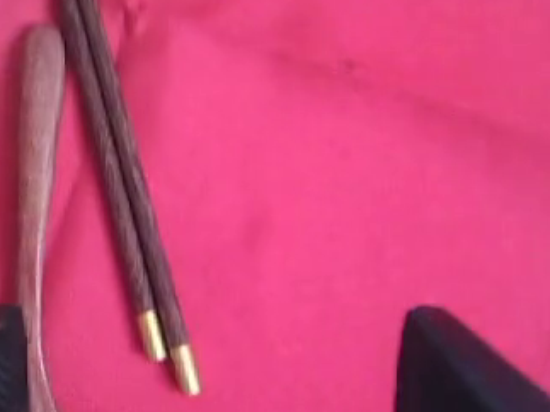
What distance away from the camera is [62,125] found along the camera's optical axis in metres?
0.274

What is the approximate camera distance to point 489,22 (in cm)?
28.0

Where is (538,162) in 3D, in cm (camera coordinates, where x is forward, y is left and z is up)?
(27.8, -8.4, 1.4)

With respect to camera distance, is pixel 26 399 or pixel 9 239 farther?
pixel 9 239

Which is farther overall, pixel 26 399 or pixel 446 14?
pixel 446 14

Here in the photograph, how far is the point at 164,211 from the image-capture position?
0.273 m

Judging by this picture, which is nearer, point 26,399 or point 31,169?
point 26,399

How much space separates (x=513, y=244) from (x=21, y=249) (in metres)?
0.157

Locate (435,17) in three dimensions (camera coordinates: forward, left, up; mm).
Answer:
(280, -53, 63)

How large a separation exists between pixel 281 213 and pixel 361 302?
0.038 metres

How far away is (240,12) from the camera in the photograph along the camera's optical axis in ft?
0.911

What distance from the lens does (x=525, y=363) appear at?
0.275 meters

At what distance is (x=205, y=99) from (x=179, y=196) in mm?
33

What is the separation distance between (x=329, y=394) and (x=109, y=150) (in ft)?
0.341

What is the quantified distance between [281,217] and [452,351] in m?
0.171

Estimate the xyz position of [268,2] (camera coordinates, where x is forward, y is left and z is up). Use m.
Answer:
(0.278, 0.002, 0.068)

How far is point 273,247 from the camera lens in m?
0.274

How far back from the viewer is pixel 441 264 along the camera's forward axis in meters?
0.275

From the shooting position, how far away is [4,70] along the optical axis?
0.274 metres

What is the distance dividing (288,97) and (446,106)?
5.2 cm

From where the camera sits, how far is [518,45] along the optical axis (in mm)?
280
